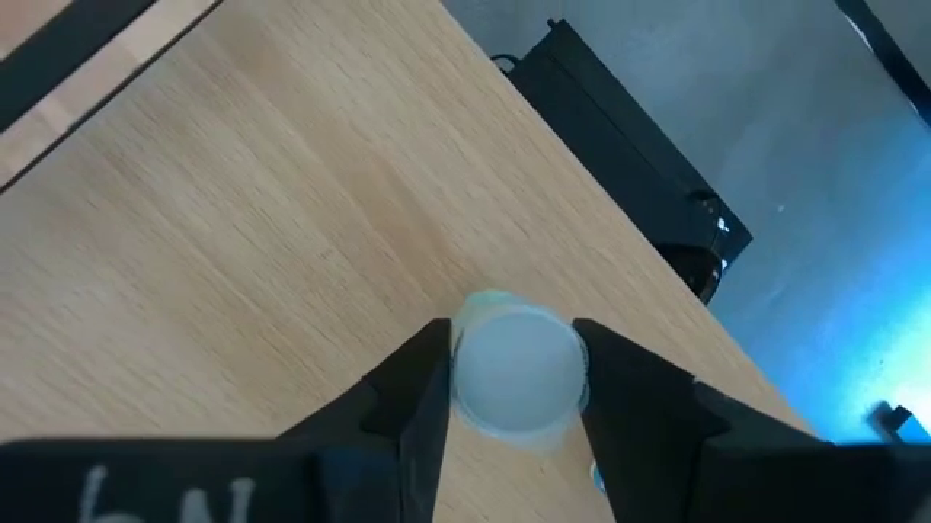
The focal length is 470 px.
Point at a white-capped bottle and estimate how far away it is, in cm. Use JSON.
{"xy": [520, 374], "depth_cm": 9.0}
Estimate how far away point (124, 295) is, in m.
0.141
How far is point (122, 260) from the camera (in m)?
0.140
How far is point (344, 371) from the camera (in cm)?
15.3
